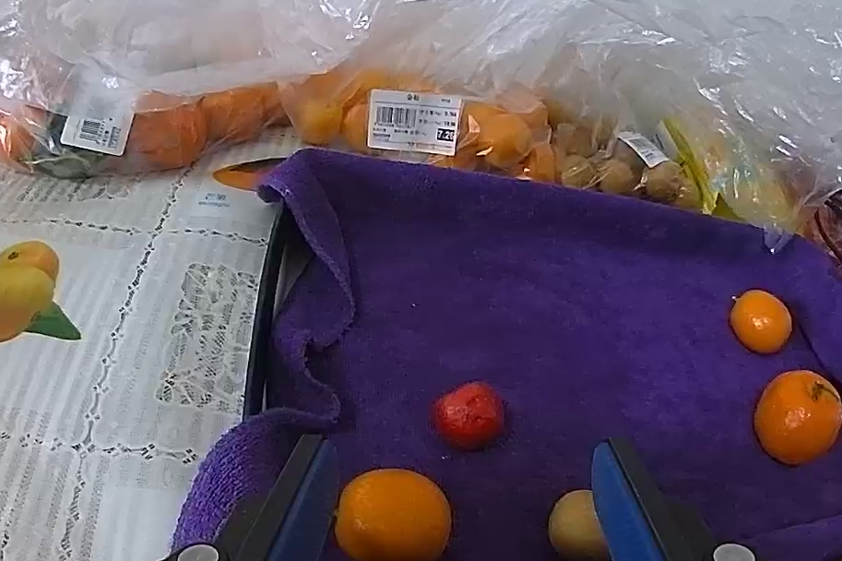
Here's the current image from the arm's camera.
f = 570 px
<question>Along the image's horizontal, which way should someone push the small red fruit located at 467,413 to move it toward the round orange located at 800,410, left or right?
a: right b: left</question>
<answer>a</answer>
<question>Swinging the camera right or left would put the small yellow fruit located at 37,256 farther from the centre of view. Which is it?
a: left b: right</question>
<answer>b</answer>
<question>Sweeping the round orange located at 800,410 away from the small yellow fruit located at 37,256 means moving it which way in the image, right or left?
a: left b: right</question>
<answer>b</answer>
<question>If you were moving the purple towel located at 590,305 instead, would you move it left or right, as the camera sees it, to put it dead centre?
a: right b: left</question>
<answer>b</answer>
